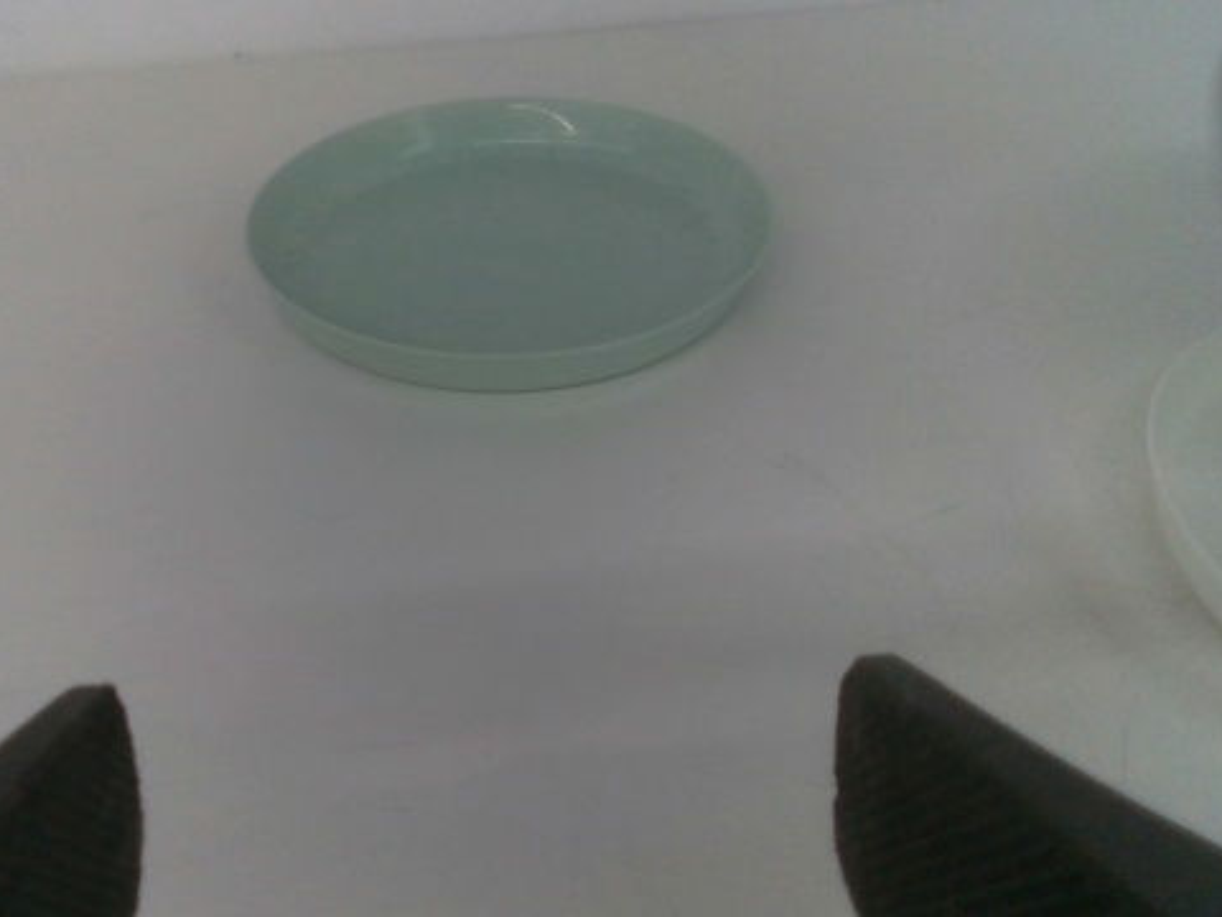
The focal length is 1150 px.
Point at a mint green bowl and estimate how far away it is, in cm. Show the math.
Pixel: (510, 235)
Opposite edges: (248, 244), (765, 244)
Size in the image = 765 - 248 = 517 px
True size ≈ 18.3 cm
Depth = focal length × true size / size in the image = 1150 × 18.3 / 517 = 40.7 cm
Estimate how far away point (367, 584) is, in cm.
30.2
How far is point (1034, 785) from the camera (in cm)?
8.8
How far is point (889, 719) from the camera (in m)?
0.104
